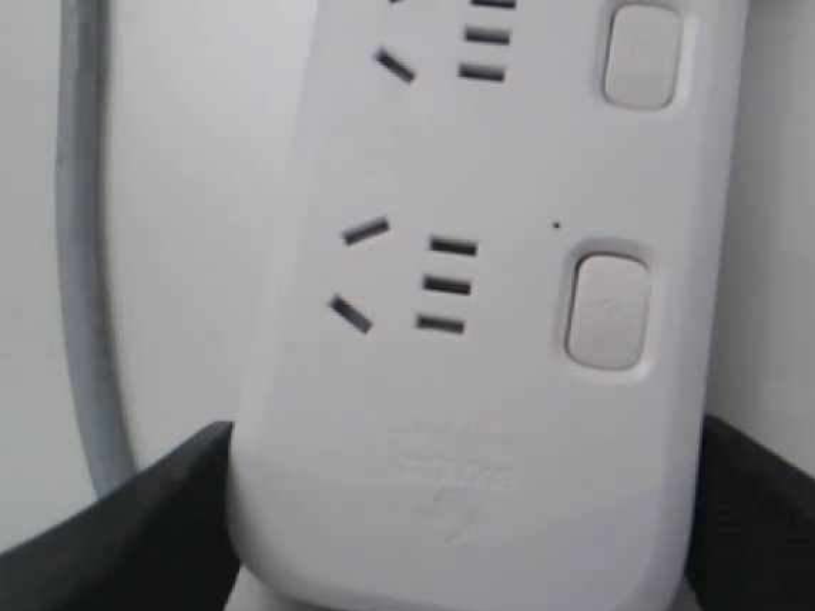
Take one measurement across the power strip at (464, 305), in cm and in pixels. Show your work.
Physical size ≈ 6.6 cm
Edges: (280, 286), (710, 332)
Size in the image = sqrt((710 - 280)^2 + (332 - 286)^2) = 432 px
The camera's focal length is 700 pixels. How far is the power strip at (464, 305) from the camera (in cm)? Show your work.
Depth = focal length * physical size / size in the image = 700 * 6.6 / 432 = 10.7 cm
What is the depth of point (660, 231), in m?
0.106
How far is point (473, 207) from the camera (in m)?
0.108
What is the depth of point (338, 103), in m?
0.114
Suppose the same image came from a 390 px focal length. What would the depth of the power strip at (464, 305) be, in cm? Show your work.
Depth = focal length * physical size / size in the image = 390 * 6.6 / 432 = 6.0 cm
